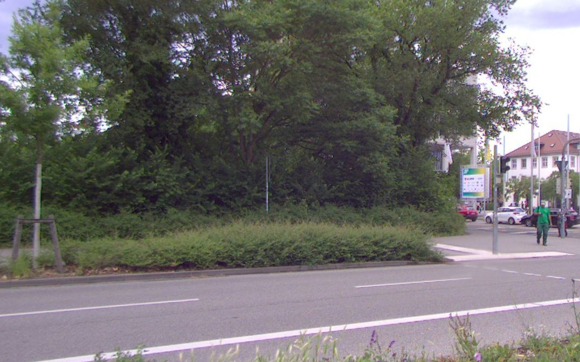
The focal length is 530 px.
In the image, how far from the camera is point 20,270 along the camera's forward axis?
1087 cm

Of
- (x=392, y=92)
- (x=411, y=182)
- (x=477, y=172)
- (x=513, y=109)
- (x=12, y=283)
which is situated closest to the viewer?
(x=12, y=283)

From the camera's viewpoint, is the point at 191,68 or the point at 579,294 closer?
the point at 579,294

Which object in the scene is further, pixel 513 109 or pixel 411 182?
pixel 513 109

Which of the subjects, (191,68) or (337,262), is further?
(191,68)

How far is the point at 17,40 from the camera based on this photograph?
37.1 feet

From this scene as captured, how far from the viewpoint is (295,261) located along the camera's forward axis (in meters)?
13.1

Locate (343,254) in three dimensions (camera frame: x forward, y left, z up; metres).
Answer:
(13.80, -1.41, -1.85)

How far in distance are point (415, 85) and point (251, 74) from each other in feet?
43.9

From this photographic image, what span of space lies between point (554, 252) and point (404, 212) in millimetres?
7423

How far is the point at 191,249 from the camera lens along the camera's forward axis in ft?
39.7

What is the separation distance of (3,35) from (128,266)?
16.3ft

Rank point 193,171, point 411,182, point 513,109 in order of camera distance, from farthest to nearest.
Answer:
point 513,109 → point 411,182 → point 193,171

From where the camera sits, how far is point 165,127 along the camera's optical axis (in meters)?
21.2

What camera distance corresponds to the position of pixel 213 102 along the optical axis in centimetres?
1870

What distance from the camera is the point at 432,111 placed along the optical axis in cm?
2958

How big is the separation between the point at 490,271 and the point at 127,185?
12570mm

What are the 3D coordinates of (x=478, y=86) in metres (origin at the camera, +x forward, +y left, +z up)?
(34.95, -12.81, 6.16)

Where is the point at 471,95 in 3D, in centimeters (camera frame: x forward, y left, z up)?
(3625, -1272, 580)

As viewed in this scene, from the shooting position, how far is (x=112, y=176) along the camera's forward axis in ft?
61.9

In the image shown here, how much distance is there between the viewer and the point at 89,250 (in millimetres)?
11843

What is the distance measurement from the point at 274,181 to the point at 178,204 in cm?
383

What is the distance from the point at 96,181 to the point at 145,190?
200 centimetres
